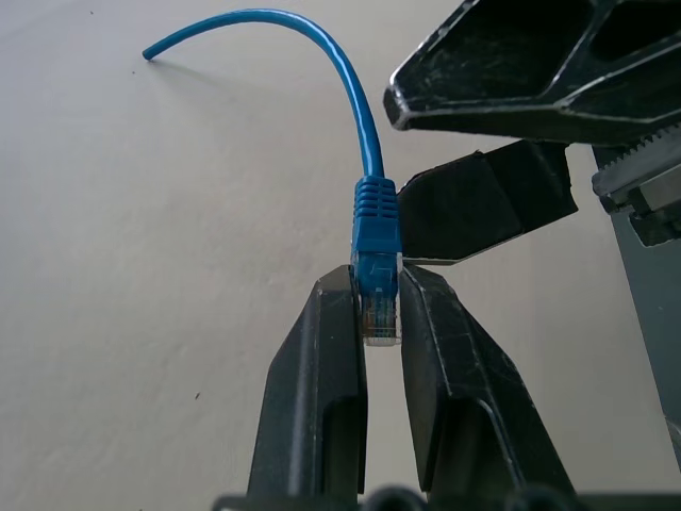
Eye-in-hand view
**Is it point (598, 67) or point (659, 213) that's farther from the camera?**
Point (659, 213).

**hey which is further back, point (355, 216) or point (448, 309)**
Point (355, 216).

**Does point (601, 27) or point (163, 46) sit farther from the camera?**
Point (163, 46).

